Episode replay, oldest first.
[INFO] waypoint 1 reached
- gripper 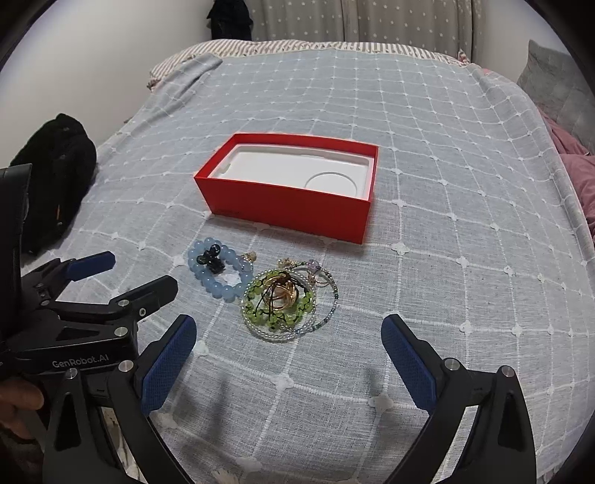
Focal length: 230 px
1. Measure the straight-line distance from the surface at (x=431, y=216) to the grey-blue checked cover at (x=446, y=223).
2.1 cm.
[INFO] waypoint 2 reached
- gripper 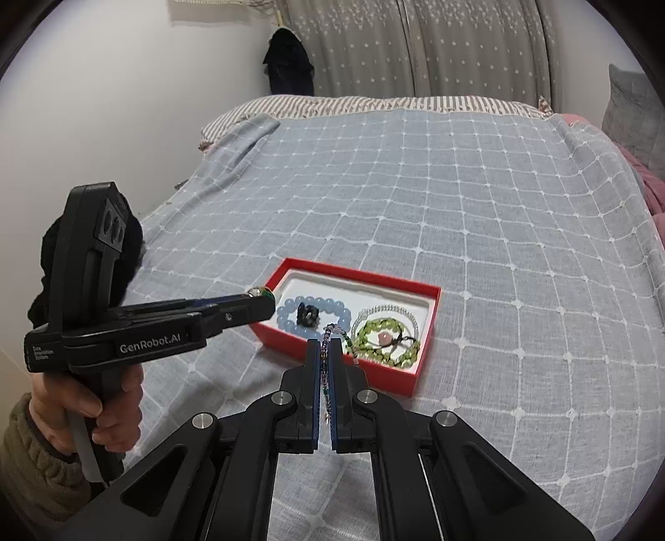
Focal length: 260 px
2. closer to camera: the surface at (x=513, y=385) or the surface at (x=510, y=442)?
The surface at (x=510, y=442).
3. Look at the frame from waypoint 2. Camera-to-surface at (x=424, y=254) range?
34.7 cm.
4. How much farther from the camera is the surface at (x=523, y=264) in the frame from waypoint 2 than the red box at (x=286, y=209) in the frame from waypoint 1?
7.6 cm.
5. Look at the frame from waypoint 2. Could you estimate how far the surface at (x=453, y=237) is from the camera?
36.5 cm.
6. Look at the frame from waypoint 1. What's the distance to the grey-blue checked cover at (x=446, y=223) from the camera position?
21.6 cm.
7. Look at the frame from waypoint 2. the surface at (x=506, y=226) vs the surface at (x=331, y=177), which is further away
The surface at (x=331, y=177).
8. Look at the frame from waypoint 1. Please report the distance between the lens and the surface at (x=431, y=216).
22.4 cm.
